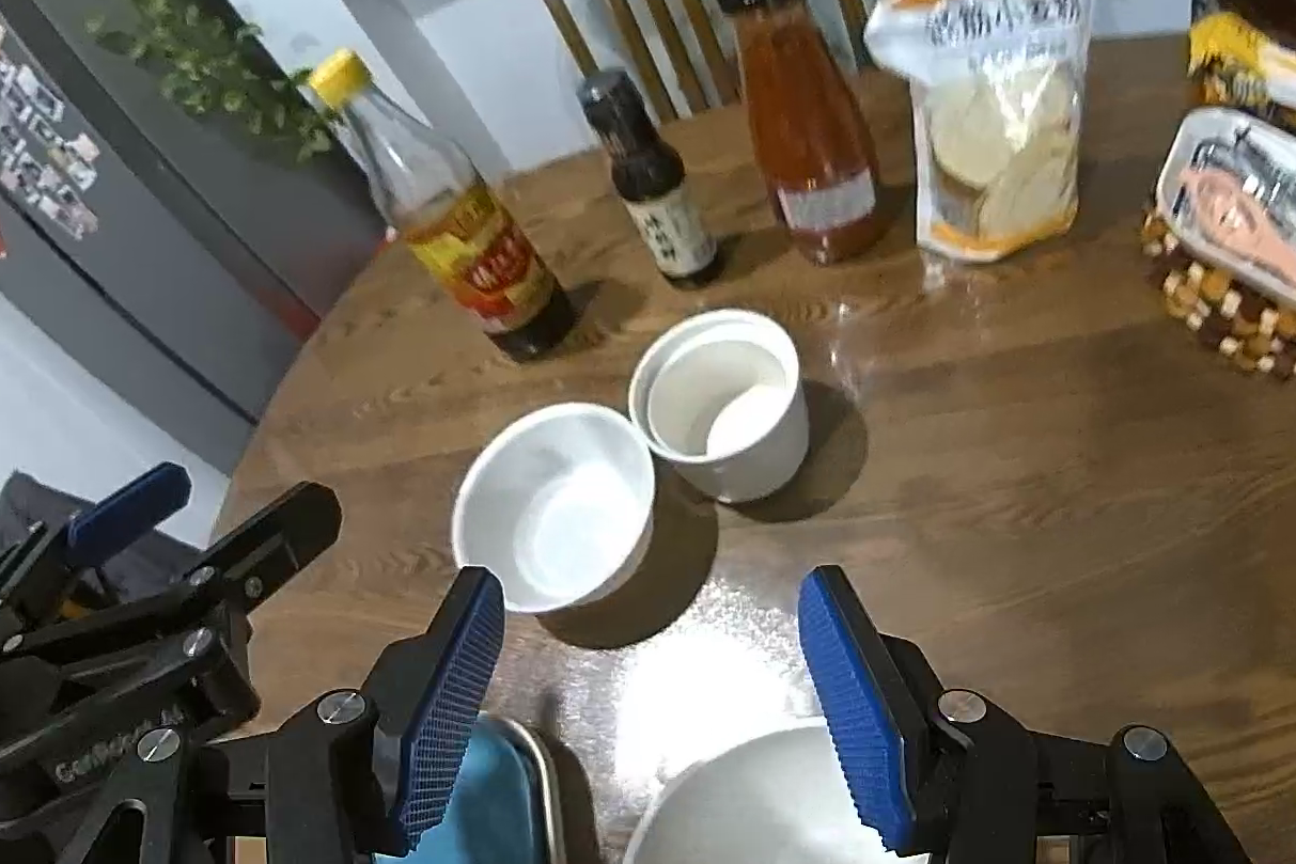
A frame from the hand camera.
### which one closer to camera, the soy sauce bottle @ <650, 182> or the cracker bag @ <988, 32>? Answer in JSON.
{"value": "cracker bag"}

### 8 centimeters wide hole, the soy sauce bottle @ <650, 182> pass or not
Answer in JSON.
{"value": true}

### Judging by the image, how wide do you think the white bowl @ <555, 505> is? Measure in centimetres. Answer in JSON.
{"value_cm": 10.9}

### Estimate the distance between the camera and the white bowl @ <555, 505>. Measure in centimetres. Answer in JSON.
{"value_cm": 37.6}

